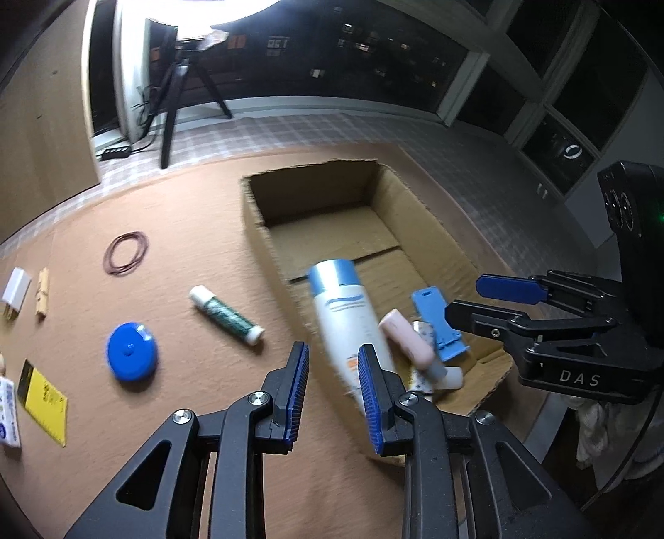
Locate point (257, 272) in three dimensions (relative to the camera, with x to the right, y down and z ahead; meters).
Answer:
(-0.072, -0.010, 0.234)

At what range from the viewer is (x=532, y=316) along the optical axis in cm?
31.4

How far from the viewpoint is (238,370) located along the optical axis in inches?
7.28

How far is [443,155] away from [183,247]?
58.1 centimetres

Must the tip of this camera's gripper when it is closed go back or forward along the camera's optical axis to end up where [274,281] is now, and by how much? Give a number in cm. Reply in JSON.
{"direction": "forward", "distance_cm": 7.2}

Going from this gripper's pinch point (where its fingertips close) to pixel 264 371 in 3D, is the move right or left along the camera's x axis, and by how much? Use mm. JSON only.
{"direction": "left", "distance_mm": 55}

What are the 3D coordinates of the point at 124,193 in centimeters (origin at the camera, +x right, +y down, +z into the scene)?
(-27.8, -11.9, 23.8)

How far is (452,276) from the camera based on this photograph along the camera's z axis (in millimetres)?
247

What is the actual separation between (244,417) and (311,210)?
0.253 meters

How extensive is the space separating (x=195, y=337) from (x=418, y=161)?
492 mm

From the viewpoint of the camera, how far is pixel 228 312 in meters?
0.192

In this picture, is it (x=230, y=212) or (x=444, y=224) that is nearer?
(x=230, y=212)

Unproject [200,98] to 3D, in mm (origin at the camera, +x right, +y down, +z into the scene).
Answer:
(-259, -359, 350)

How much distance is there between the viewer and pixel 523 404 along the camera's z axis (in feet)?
0.751

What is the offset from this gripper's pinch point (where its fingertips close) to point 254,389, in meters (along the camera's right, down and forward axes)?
(-0.062, 0.049, 0.050)

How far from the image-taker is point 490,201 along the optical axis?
474 mm

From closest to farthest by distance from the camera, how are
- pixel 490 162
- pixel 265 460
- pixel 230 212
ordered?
pixel 265 460 < pixel 230 212 < pixel 490 162

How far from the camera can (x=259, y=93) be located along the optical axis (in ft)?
1.355

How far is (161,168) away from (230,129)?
5.99 inches

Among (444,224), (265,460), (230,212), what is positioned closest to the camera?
(265,460)

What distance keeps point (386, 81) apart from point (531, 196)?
0.604 metres

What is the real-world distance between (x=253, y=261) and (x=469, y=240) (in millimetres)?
318

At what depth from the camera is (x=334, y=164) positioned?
0.250 meters

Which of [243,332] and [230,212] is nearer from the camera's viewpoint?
[243,332]

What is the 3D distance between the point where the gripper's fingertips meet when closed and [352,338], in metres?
0.057

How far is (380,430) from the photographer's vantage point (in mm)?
68

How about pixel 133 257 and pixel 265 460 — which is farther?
pixel 133 257
